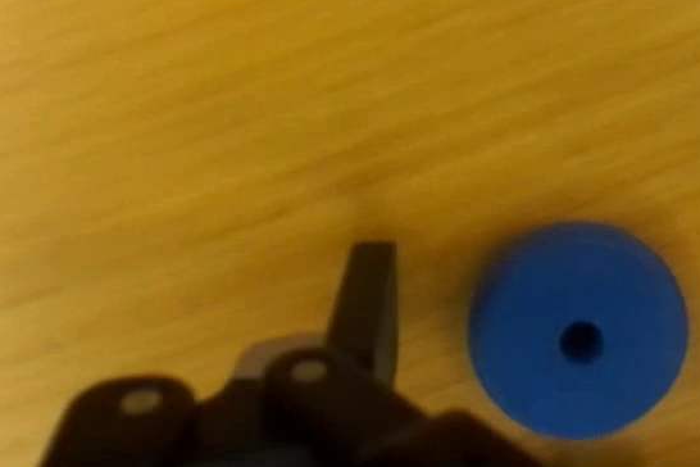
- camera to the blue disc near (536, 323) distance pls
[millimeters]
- Approximately 161 millimeters.
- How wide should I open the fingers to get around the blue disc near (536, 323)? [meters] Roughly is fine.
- Approximately 0.04 meters.
